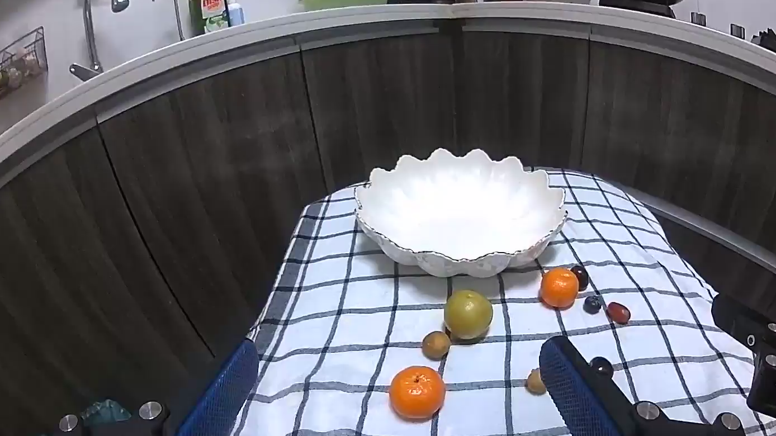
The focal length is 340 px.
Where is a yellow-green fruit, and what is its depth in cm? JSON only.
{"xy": [469, 310], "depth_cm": 30.8}
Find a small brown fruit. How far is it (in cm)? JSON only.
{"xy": [435, 345], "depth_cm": 30.3}
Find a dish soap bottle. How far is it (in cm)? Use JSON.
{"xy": [208, 3], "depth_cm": 69.2}
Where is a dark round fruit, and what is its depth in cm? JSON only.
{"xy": [618, 313], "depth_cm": 30.7}
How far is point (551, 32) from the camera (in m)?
0.593
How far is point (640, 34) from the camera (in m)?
0.445
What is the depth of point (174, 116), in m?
0.457
